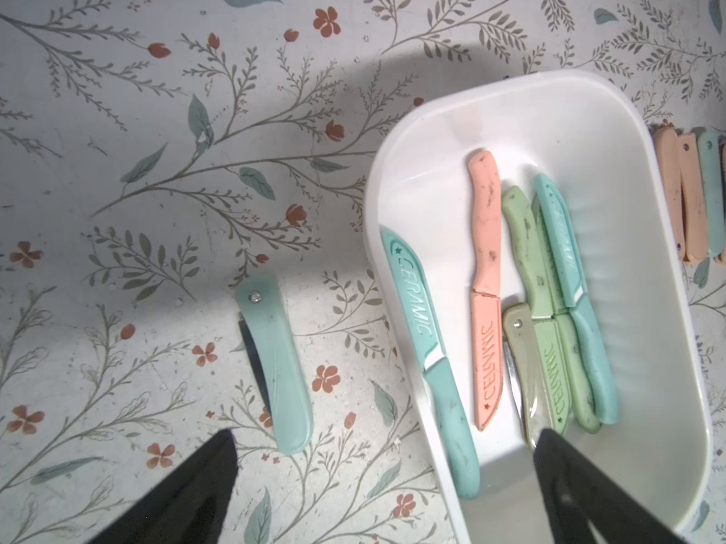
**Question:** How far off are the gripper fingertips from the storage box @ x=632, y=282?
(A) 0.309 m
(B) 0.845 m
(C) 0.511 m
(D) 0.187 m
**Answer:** D

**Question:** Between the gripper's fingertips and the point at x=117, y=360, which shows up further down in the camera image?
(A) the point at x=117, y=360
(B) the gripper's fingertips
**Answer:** B

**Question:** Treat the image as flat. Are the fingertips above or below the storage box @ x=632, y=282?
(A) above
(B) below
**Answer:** B

